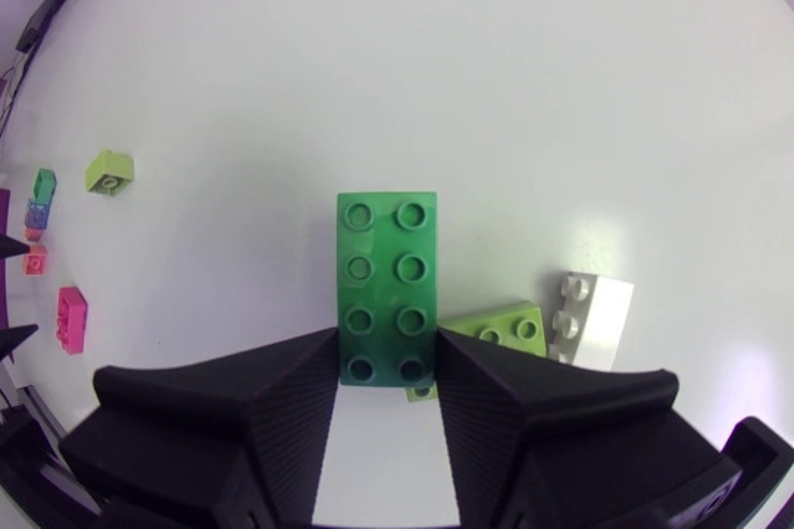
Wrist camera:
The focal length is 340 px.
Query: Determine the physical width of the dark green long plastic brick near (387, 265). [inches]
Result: approximately 1.3 inches
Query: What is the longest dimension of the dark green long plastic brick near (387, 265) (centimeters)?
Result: approximately 6.5 centimeters
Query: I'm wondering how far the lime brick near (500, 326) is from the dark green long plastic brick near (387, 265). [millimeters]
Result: approximately 57 millimeters
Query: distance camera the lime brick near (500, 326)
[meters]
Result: approximately 0.129 meters
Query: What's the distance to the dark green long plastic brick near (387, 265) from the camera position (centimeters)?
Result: approximately 10.7 centimeters
